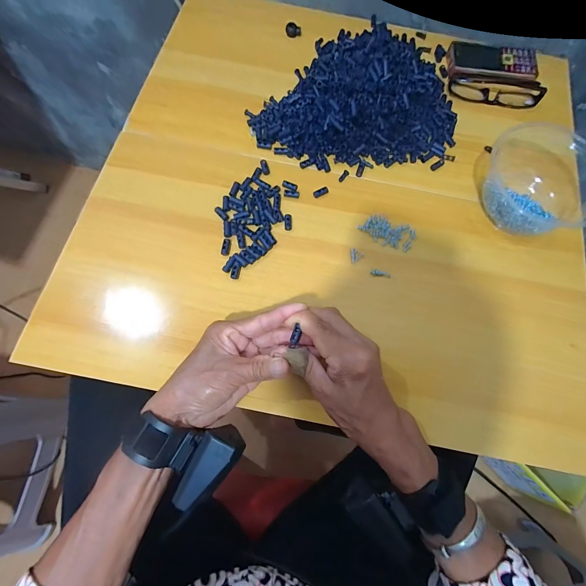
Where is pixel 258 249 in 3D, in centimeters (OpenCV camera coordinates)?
(-3.7, -4.8, 35.4)

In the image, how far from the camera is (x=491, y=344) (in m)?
0.321

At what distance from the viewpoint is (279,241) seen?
365mm

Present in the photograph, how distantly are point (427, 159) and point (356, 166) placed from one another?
97 mm

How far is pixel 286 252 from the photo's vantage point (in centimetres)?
36.2

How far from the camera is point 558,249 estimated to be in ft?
1.172

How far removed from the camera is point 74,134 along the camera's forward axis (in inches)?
36.17

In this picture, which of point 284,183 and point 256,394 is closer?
point 256,394

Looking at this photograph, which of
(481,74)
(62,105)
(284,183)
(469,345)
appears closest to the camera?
(469,345)

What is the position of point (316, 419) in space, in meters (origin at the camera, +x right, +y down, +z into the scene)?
(0.025, 0.128, 0.307)

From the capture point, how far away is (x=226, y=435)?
0.262 metres

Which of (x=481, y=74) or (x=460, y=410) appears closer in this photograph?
(x=460, y=410)

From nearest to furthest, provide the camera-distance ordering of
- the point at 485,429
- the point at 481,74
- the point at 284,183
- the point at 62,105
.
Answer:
the point at 485,429 → the point at 284,183 → the point at 481,74 → the point at 62,105

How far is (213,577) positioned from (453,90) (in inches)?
27.21

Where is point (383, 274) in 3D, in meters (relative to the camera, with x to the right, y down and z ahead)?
(0.104, -0.020, 0.347)

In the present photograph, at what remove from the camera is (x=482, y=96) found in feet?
1.461

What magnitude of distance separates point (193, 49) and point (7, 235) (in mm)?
890

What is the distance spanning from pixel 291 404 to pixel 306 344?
0.269 ft

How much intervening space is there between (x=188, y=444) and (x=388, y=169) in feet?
1.261

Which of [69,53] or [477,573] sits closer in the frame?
[477,573]

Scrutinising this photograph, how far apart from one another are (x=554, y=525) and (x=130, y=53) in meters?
1.406

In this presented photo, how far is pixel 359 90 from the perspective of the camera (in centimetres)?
38.4

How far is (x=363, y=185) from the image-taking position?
0.394m
